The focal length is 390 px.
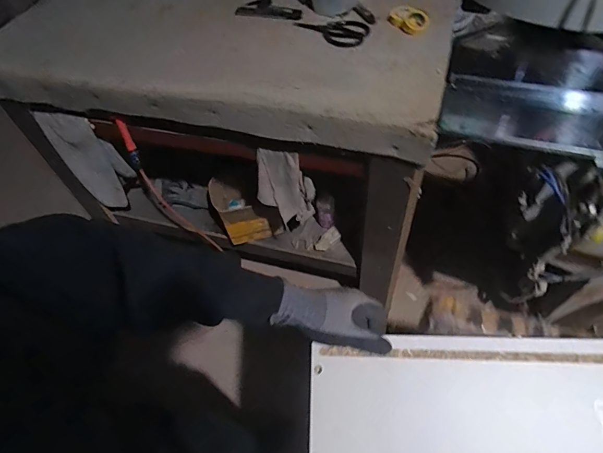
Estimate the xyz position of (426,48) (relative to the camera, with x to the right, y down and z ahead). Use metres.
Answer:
(0.272, -0.386, 0.854)

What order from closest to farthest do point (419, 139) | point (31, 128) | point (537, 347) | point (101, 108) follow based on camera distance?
1. point (537, 347)
2. point (419, 139)
3. point (101, 108)
4. point (31, 128)

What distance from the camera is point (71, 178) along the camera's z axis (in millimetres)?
1253

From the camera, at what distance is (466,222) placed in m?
1.946

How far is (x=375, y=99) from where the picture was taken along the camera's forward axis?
80.3cm

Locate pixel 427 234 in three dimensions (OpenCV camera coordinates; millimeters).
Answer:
(630, 40, 1964)

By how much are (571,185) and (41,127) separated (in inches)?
51.10

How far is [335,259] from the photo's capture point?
1.315m

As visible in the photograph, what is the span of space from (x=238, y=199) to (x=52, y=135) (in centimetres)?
60.3

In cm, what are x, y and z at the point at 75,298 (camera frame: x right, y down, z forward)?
(-22.7, 7.2, 39.5)

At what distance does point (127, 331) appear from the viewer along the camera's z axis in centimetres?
46.2

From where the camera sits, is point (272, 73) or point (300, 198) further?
point (300, 198)

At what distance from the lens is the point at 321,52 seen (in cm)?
90.4

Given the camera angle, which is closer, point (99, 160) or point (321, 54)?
point (321, 54)

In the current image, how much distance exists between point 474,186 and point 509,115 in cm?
119.2

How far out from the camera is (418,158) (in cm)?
80.0

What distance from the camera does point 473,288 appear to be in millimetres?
1540

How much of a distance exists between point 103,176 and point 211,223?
39.4cm

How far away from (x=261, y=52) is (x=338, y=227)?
1.955 ft

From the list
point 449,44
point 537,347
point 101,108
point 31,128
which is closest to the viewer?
point 537,347

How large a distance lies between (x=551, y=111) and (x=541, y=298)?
0.646 m

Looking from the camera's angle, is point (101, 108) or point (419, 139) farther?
point (101, 108)

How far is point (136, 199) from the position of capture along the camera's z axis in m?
1.571
